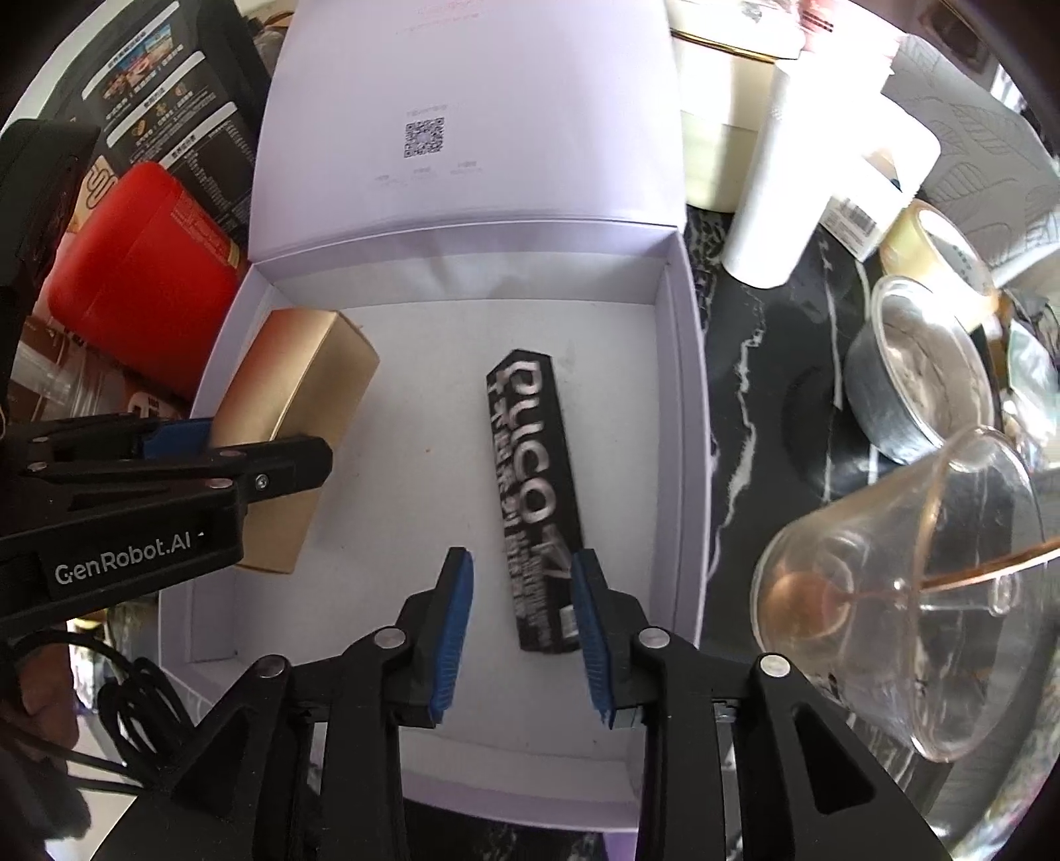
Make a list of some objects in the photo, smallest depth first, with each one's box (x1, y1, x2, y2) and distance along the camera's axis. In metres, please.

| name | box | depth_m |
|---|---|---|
| white small box | [160, 0, 710, 831] | 0.145 |
| black printed package | [487, 350, 584, 653] | 0.150 |

